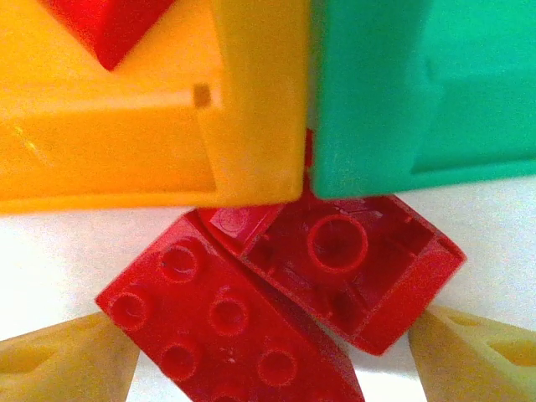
I need to point straight at the upturned red lego located at (343, 260). How much left/right, how much up/down? -> Right by 1.5 cm; up by 2.9 cm
Is the studded red lego located at (226, 327) less than 1 cm from where the fingers end? -> No
What is the two-direction offset between the gripper axis and the orange container located at (125, 142)? -> Left by 2.4 cm; up by 5.8 cm
Compute the distance from the fingertips to the green container located at (435, 84). -> 7.4 cm
